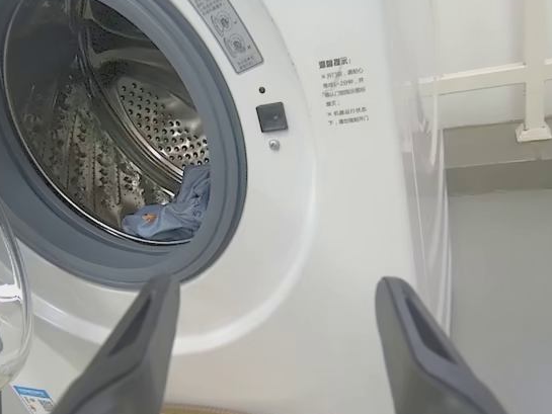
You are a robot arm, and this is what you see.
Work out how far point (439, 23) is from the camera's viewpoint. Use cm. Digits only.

104.6

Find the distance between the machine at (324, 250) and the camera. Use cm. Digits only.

40.7

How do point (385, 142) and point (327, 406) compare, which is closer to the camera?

point (385, 142)

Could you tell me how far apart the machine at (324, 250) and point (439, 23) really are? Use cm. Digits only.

82.4

